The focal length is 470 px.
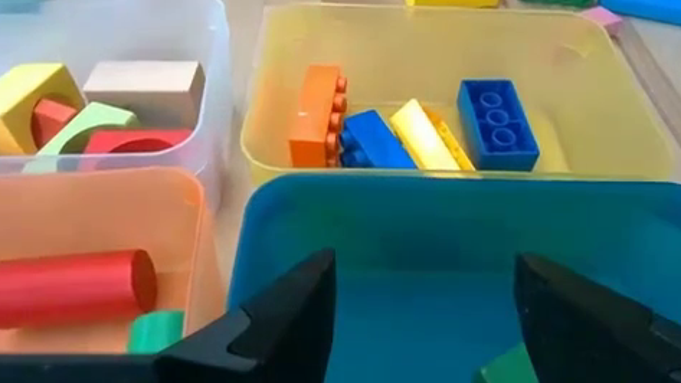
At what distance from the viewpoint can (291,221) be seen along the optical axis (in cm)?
19.3

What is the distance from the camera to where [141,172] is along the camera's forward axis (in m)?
0.19

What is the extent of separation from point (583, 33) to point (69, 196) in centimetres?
27.7

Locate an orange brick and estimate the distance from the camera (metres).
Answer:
(317, 117), 0.253 metres

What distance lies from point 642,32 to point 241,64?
32.3 centimetres

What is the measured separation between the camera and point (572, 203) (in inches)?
7.53

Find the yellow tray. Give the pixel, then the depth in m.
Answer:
[627, 88], 0.229 m

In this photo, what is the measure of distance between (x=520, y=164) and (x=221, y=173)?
6.53 inches

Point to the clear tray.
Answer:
(216, 43)

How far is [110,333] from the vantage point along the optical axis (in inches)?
8.44

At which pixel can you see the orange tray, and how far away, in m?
(202, 218), 0.174 m

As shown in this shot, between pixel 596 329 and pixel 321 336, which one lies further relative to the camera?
pixel 321 336

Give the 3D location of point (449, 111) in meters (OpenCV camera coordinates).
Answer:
(0.072, -0.052, 0.301)

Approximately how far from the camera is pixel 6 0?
0.27 m

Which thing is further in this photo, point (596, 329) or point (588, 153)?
point (588, 153)

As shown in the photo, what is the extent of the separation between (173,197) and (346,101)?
0.14 m

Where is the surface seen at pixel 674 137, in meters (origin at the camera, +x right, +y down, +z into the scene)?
(0.219, -0.035, 0.290)

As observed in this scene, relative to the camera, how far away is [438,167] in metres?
0.23

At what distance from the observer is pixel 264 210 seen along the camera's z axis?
179mm

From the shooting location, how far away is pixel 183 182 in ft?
0.62

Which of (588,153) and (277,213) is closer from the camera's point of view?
(277,213)

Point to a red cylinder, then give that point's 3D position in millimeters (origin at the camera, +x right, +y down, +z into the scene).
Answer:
[66,285], at (-113, 39, 200)
